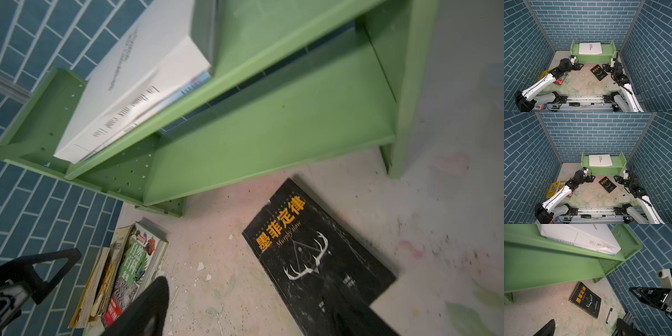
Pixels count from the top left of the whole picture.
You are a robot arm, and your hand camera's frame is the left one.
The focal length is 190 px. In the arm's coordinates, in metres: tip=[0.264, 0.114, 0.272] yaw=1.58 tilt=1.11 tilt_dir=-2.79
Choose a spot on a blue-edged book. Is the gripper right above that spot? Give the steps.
Blue-edged book: at (192, 84)
Where the gripper would land: (339, 292)
Gap right in the image ≈ -0.039 m
Gap up in the image ≈ 0.154 m
Image right, in the arm's axes = (cos(yaw), sin(yaw)) = (cos(1.58), sin(1.58)) = (-0.009, 1.000)
Image up, in the arm's axes = (-sin(yaw), cos(yaw)) = (-1.000, -0.009)
Move = gap right × image right + gap up × image up = -0.039 × (-0.009, 1.000) + 0.154 × (-1.000, -0.009) = (-0.154, -0.040) m
Target = tip + move = (0.264, 0.114) + (-0.154, -0.040) = (0.110, 0.074) m
Distance to move = √((-0.154)² + (-0.040)²) = 0.159 m
Lined up (within 0.02 m)? 0.159 ≥ 0.02, so no
